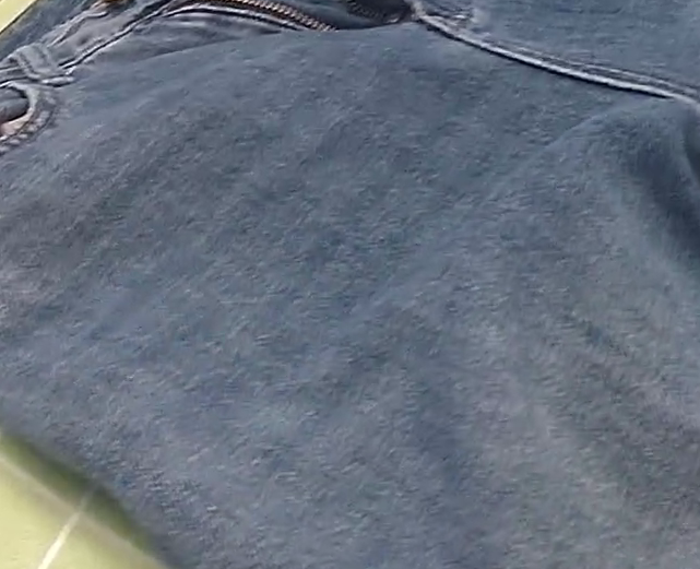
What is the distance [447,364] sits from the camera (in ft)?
0.66

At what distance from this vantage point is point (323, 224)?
0.771 feet

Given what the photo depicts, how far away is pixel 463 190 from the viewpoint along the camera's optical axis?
234mm

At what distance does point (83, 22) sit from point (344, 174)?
0.508 feet

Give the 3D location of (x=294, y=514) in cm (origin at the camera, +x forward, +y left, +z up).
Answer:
(18.8, 1.4, -5.3)

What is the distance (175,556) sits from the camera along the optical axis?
7.39 inches

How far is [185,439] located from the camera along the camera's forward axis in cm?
20.2

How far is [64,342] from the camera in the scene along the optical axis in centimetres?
22.3

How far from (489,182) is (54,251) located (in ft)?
0.43

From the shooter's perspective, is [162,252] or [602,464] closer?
[602,464]

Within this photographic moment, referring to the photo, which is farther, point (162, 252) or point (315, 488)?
point (162, 252)

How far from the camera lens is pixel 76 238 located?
0.24 meters

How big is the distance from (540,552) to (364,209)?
110mm

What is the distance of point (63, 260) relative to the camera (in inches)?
9.29

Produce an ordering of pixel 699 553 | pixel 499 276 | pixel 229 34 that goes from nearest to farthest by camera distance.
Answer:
pixel 699 553
pixel 499 276
pixel 229 34

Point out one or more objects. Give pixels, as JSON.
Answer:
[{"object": "jeans", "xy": [558, 271]}]

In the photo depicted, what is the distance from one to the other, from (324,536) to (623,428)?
0.08 meters

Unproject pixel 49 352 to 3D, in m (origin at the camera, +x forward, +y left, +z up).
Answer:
(0.222, 0.087, -0.016)
